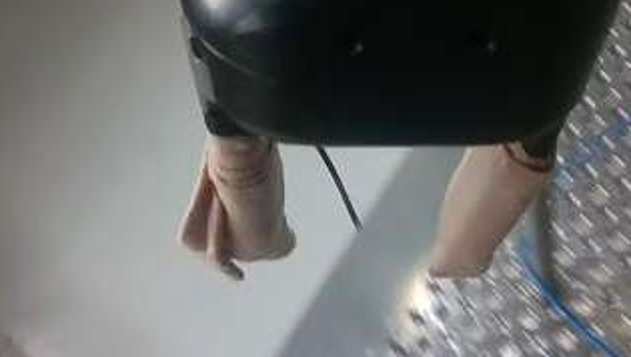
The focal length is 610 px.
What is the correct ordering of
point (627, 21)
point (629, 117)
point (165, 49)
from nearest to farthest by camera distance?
point (629, 117) < point (627, 21) < point (165, 49)

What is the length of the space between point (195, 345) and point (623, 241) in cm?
99.1

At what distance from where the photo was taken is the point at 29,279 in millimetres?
1376

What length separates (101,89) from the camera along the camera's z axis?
5.194ft

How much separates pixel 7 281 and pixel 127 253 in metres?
0.304

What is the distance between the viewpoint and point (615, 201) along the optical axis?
1.084 feet

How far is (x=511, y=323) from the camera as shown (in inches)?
12.56

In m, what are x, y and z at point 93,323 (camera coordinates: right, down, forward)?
(-0.465, 0.304, 1.279)

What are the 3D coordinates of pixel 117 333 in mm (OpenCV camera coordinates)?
(-407, 319, 1253)

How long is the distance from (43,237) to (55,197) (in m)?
0.102

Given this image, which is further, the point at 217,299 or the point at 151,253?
the point at 151,253

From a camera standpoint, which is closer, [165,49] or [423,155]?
[423,155]

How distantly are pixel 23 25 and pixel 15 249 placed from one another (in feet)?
2.468

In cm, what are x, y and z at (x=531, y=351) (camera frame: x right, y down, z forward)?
(11.2, 9.0, 30.9)

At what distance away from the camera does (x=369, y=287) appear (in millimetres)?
356

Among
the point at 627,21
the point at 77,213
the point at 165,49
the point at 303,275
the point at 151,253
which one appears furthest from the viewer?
the point at 165,49

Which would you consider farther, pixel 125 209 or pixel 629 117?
pixel 125 209

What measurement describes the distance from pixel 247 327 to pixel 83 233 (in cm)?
48.5

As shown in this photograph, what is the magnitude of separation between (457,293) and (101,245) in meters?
1.165

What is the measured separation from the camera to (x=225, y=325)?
117.7cm

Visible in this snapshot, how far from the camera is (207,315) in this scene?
1.199 metres

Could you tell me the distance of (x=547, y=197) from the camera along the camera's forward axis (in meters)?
0.344

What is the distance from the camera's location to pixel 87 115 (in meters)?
1.556
